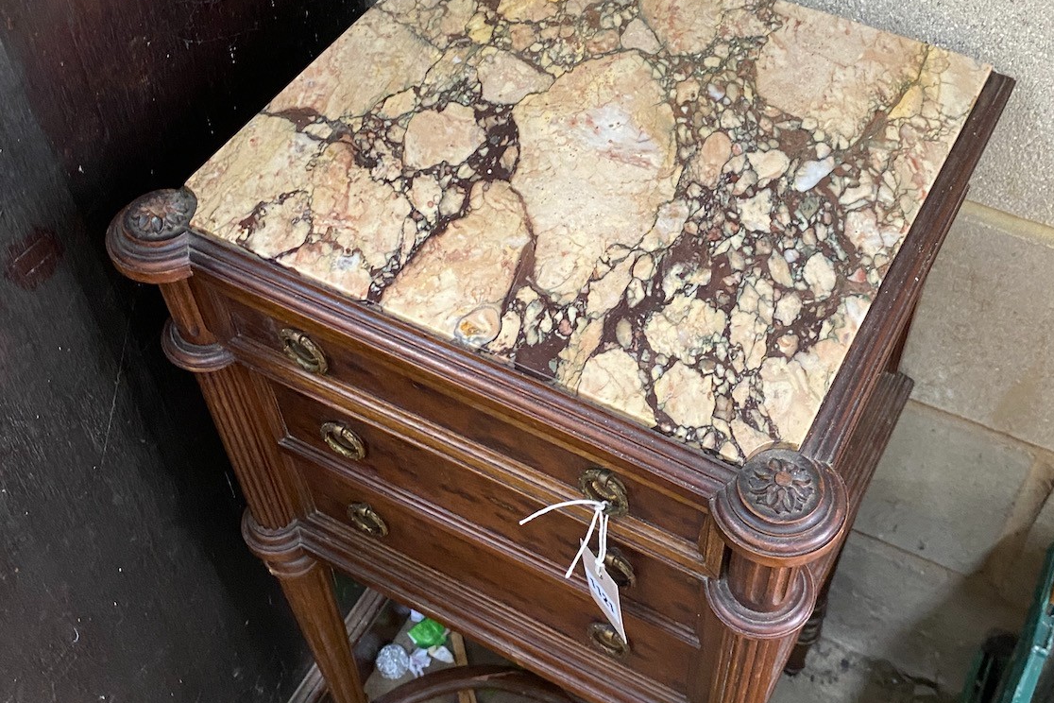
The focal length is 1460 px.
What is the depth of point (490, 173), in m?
0.850
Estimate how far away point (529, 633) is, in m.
0.956
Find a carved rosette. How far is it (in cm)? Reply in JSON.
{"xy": [781, 506], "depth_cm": 70.1}
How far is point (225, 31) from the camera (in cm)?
98.6
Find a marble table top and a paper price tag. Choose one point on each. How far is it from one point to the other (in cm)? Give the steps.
Marble table top: pixel (602, 177), depth: about 84.5 cm
Paper price tag: pixel (603, 591), depth: about 81.8 cm
Difference in the image plane: about 23.4 cm
Depth difference = 84.5 - 81.8 = 2.7 cm
Distance = sqrt(difference in the image plane^2 + depth difference^2) = sqrt(23.4^2 + 2.7^2) = 23.6 cm
